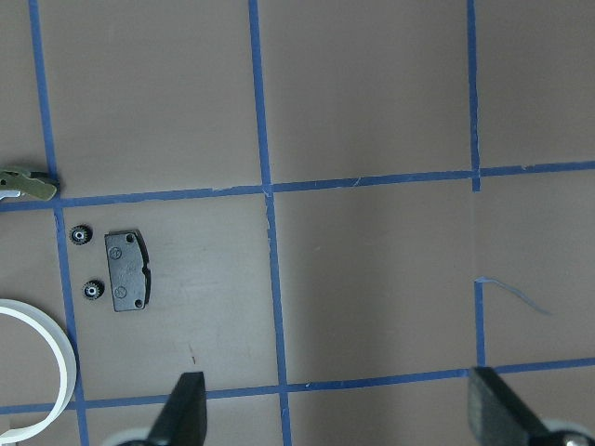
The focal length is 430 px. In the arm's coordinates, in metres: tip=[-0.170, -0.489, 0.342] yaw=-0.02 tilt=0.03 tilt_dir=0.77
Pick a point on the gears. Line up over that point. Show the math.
Gears: at (80, 237)
Going straight down, the gripper lands at: (304, 249)
Error right in the image ≈ -0.254 m
Error up in the image ≈ 0.018 m
Image right, in the arm's axes = (cos(yaw), sin(yaw)) = (cos(-0.02), sin(-0.02)) = (1.000, -0.020)
Image up, in the arm's axes = (-sin(yaw), cos(yaw)) = (0.020, 1.000)
Move = error right × image right + error up × image up = -0.254 × (1.000, -0.020) + 0.018 × (0.020, 1.000) = (-0.254, 0.023) m
New position = tip + move = (-0.170, -0.489) + (-0.254, 0.023) = (-0.424, -0.466) m
Distance to move = √((-0.254)² + 0.023²) = 0.255 m
Lined up already (within 0.02 m)? 0.255 ≥ 0.02, so no
